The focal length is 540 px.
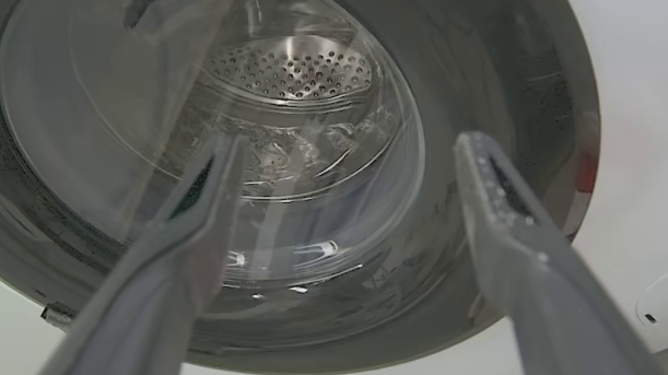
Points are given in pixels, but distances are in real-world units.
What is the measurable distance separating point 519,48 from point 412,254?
0.663 feet

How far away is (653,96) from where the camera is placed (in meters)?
0.339

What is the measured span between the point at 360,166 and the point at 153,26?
197mm

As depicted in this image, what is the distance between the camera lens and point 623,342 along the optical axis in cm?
6.7

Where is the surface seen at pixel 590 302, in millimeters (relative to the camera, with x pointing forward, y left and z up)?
(71, -33, -15)

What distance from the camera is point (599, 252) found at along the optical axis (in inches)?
17.49

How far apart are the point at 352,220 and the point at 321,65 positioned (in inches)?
5.29

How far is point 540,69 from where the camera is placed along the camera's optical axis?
269mm

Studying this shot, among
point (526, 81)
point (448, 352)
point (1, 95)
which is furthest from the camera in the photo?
point (448, 352)

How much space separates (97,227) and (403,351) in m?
0.282

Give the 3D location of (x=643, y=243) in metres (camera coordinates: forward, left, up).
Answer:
(0.435, -0.250, -0.045)

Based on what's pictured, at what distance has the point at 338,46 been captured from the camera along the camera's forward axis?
0.389 m

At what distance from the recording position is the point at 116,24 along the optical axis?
0.368 metres

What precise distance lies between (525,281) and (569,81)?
0.730 ft

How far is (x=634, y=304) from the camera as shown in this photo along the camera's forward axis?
1.608 feet

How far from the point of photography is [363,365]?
50.3 cm

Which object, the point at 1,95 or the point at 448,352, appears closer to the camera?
the point at 1,95

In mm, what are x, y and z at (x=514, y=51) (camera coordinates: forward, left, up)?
(267, -92, 70)

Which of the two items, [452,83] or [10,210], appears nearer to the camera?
[452,83]

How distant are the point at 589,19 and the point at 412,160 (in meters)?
0.153

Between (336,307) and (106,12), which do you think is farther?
(336,307)

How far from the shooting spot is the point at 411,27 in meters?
0.282

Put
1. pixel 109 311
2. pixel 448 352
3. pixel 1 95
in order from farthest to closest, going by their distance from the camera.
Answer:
pixel 448 352, pixel 1 95, pixel 109 311
